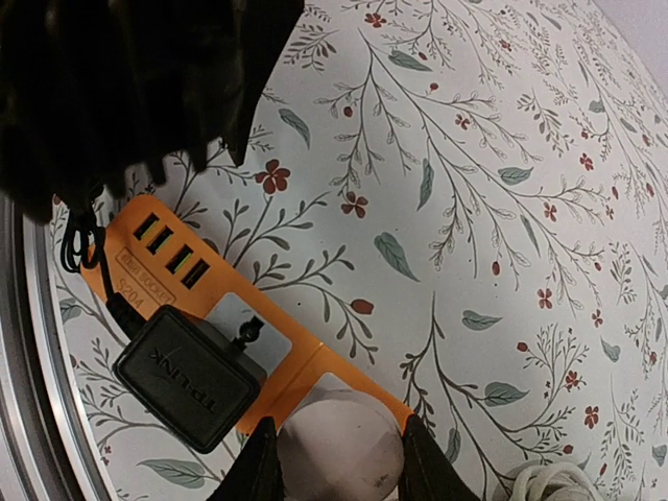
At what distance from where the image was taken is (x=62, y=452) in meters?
0.135

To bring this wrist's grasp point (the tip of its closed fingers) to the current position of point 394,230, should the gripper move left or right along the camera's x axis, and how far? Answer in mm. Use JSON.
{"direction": "right", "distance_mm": 30}

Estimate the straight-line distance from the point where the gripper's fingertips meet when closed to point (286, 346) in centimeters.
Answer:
4.8

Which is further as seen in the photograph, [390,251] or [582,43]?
[582,43]

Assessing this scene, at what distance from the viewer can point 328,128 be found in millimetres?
201

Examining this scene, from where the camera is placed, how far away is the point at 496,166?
0.217 metres

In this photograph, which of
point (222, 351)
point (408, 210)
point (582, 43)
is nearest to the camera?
point (222, 351)

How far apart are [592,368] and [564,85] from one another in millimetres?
253

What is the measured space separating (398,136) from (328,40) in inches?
3.62

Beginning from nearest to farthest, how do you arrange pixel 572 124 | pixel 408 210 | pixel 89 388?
1. pixel 89 388
2. pixel 408 210
3. pixel 572 124

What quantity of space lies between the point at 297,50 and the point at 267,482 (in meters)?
0.240

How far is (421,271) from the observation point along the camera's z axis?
0.186m

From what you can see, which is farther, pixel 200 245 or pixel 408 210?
pixel 408 210

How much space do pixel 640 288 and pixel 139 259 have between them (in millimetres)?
342

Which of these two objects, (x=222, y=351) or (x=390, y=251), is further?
(x=390, y=251)

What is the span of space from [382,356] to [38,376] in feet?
0.638

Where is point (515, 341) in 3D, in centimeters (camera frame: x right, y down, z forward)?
(10.4, 5.4, 18.4)

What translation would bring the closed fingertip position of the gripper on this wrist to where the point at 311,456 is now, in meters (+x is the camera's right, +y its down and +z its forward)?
(-0.007, -0.001, -0.014)

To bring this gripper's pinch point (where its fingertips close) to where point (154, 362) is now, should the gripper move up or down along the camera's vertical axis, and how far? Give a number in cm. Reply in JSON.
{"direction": "up", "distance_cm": 2.3}

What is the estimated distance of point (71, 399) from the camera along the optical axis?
144 mm

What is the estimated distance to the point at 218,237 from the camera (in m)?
0.172

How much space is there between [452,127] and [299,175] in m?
0.110

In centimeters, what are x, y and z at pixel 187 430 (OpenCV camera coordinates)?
(-3.8, 4.6, 7.7)

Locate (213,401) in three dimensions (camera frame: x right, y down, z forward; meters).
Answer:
(-0.031, 0.039, 0.081)

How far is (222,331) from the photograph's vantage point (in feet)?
0.429

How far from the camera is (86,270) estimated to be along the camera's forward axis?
126 millimetres

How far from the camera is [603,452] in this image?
0.173m
